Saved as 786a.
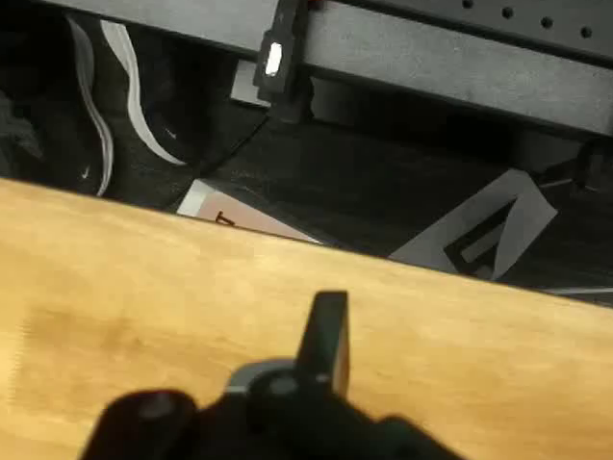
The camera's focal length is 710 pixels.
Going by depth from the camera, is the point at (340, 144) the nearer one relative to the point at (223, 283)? no
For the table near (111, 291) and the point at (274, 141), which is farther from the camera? the point at (274, 141)
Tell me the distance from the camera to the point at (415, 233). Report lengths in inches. around 47.0 in
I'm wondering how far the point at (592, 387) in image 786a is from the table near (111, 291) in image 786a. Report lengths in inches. around 12.8 in
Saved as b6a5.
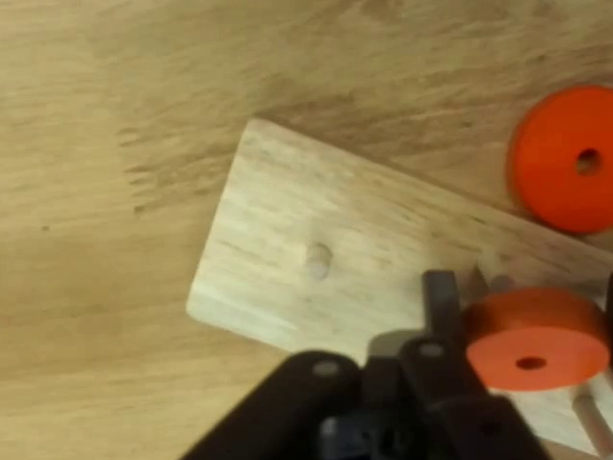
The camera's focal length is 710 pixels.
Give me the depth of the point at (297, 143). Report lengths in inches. around 7.1 in
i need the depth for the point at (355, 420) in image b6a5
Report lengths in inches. around 4.5 in
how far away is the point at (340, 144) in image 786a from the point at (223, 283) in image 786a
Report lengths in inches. around 30.2 in
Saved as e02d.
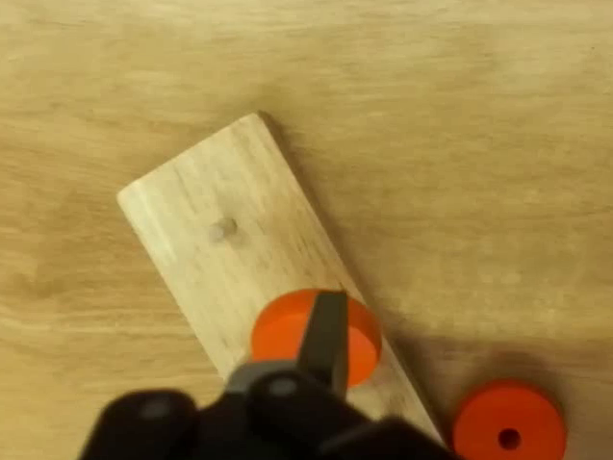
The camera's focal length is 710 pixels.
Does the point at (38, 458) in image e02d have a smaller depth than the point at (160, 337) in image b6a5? no
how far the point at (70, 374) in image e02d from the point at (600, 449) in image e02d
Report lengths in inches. around 7.2 in
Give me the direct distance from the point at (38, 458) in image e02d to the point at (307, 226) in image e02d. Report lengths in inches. around 5.2 in
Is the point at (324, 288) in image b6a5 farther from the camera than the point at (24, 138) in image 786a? no
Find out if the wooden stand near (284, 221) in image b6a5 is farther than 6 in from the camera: yes
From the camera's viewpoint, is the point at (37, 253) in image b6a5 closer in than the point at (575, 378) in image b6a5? no
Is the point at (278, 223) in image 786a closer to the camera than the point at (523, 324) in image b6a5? no
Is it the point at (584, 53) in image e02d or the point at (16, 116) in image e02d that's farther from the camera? the point at (16, 116) in image e02d
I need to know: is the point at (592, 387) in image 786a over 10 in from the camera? yes
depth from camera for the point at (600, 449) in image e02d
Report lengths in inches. around 8.9 in
